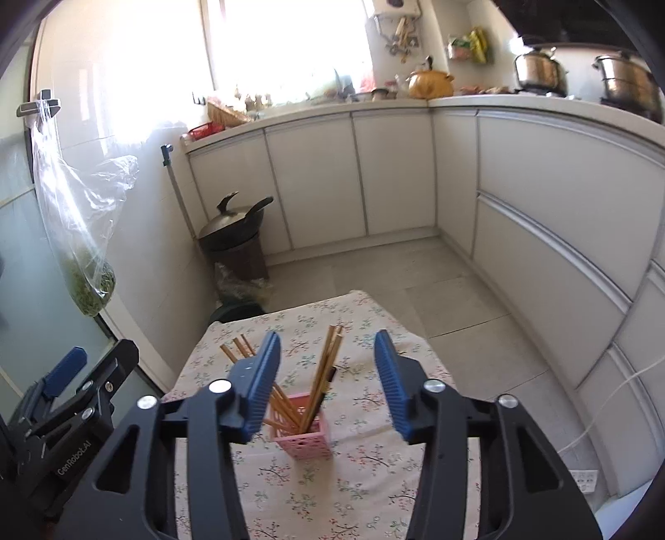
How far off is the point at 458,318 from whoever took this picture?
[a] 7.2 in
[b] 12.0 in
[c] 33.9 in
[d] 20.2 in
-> [c]
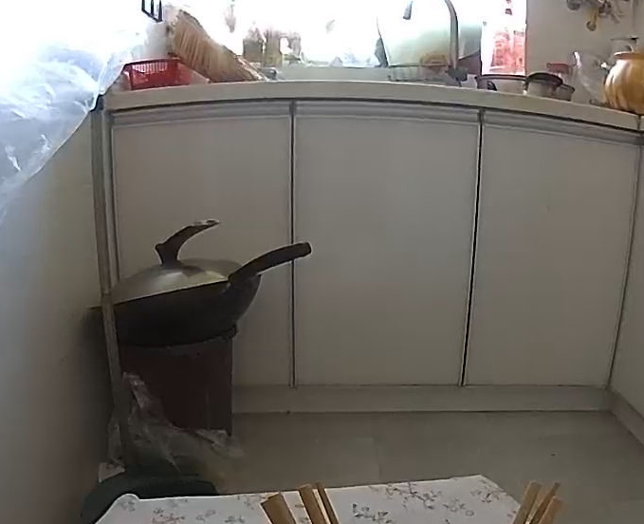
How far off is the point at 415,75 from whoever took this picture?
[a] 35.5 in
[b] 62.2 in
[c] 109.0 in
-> [b]
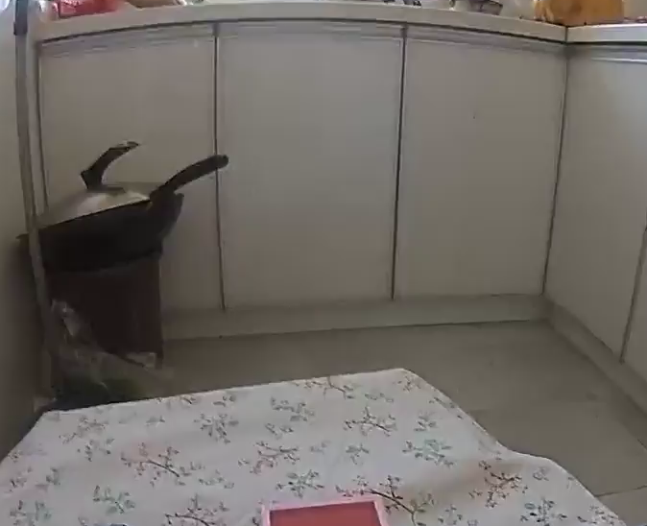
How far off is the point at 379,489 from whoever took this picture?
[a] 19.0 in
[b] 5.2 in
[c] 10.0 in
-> [a]
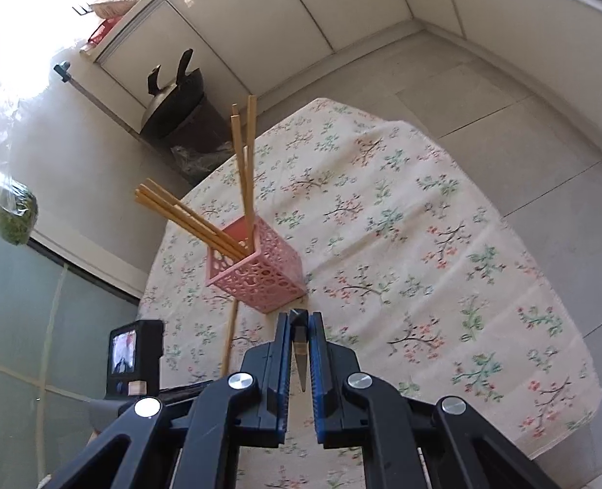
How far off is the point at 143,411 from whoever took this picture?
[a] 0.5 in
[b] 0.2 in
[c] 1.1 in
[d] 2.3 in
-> [d]
